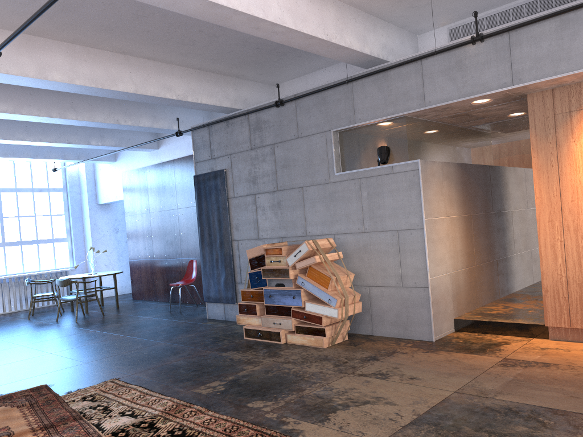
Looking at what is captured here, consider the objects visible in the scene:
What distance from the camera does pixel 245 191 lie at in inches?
313

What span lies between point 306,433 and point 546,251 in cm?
343

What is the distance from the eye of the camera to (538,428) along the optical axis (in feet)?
11.1

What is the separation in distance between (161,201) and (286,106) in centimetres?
525

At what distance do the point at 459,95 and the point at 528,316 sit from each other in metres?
2.77

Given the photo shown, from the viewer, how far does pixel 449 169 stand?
255 inches

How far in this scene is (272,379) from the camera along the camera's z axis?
4964 mm

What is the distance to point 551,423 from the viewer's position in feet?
11.3

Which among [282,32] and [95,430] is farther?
[282,32]

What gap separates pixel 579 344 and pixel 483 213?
2.42 metres

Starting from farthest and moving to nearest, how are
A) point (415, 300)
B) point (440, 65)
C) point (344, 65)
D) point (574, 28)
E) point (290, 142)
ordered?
point (344, 65) → point (290, 142) → point (415, 300) → point (440, 65) → point (574, 28)

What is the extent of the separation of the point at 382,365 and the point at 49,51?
530 cm

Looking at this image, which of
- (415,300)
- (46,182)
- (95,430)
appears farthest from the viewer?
(46,182)

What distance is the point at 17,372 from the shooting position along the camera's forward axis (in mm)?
6097

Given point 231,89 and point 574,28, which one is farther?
point 231,89

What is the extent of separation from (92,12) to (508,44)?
14.4 feet

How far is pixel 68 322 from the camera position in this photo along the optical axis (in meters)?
9.72

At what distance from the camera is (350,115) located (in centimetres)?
651

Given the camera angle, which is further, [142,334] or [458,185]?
[142,334]

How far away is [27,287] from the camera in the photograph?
40.2ft

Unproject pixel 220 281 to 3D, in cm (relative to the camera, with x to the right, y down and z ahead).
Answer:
(-156, 88, 846)

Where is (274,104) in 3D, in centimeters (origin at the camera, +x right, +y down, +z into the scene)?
(-55, -179, 725)

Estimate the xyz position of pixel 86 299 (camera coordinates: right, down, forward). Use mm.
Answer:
(-4838, 1484, 10761)
